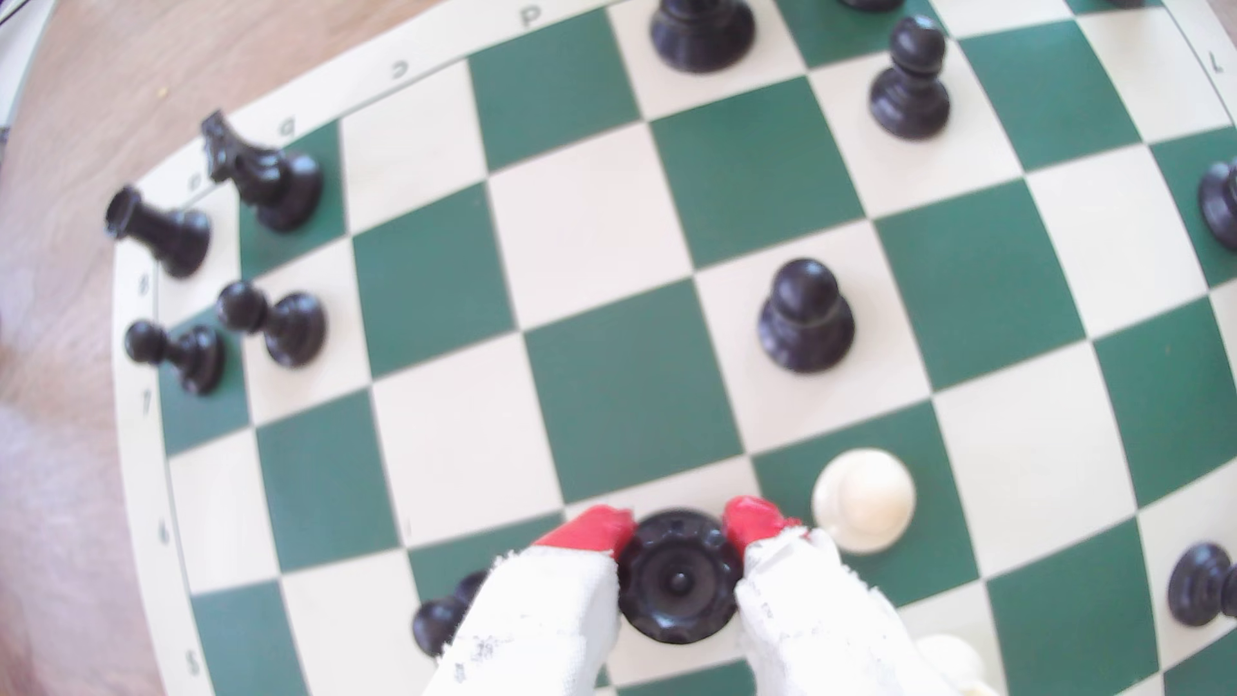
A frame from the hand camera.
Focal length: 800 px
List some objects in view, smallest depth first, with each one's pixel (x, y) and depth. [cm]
- black chess piece: [1202, 587]; 11.4 cm
- white chess pawn: [864, 499]; 12.1 cm
- black chess pawn: [435, 624]; 12.7 cm
- black chess piece: [806, 325]; 13.0 cm
- black chess piece: [909, 99]; 14.9 cm
- green white chessboard: [557, 269]; 16.7 cm
- black chess piece: [293, 329]; 16.9 cm
- black chess piece: [284, 187]; 17.5 cm
- black chess piece: [197, 355]; 17.7 cm
- black chess piece: [179, 240]; 18.2 cm

